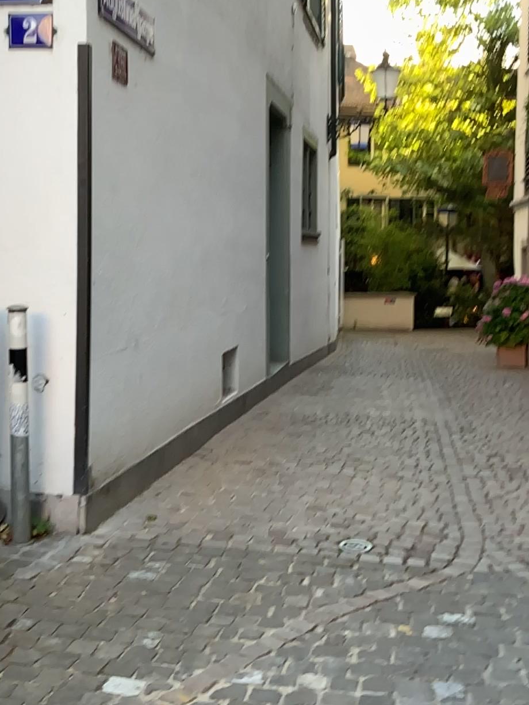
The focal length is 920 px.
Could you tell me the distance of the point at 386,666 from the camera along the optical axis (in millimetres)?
2948

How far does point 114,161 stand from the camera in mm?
4499

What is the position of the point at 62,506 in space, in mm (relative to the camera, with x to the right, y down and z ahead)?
(-887, 676, 4172)

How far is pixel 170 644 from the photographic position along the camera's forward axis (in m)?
3.11

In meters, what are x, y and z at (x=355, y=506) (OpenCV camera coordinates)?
(0.47, 0.79, 4.79)

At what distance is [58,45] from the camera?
4.02 metres

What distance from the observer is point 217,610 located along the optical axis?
340 cm

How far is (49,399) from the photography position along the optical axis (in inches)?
164

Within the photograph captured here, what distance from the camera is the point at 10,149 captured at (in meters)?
4.12

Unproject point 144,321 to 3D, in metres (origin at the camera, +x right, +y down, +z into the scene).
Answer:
(-0.64, -0.17, 4.96)

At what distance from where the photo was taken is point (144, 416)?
5.03 m

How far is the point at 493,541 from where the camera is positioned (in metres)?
4.25
